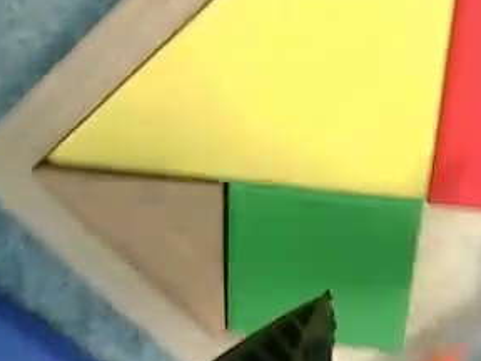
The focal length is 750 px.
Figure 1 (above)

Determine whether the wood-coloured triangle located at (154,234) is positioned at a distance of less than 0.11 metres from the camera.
no
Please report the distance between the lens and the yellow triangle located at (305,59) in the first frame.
around 0.126 metres
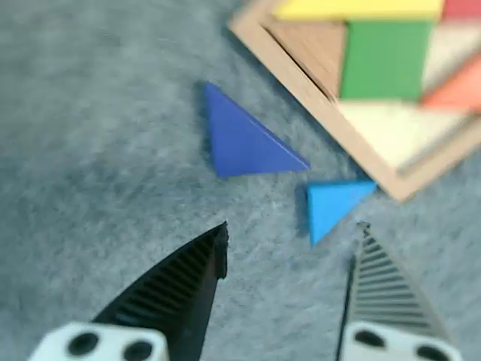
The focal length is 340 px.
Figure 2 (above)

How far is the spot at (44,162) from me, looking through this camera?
around 0.187 metres
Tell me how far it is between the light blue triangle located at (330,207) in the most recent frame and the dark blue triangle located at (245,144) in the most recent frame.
around 0.057 metres
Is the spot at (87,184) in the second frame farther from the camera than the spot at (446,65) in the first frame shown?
yes
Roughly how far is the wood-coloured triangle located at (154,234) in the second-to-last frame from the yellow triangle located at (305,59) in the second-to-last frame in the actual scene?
around 0.046 metres
